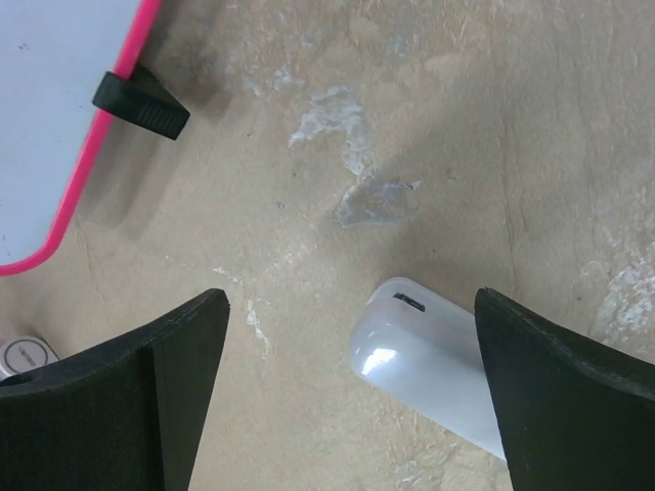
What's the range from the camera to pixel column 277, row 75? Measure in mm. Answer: Roughly 178 mm.
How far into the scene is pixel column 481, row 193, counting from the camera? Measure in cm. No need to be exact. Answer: Somewhere near 16 cm.
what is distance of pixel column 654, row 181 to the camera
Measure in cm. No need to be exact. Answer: It's about 14 cm away.
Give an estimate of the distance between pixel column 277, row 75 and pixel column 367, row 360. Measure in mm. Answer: It comes to 115 mm.
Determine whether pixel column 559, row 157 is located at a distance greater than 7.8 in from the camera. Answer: no
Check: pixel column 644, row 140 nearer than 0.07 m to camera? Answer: no
